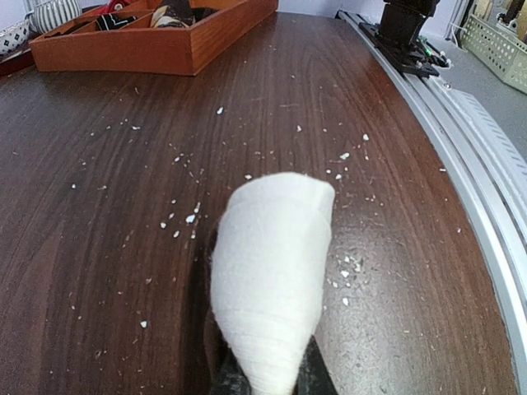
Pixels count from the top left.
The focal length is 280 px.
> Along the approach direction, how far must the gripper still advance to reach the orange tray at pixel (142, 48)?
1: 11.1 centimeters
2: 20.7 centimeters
2
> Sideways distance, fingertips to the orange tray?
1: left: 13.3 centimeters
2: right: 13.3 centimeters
1
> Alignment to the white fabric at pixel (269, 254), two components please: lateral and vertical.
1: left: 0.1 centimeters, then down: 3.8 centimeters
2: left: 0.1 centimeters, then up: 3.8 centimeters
2
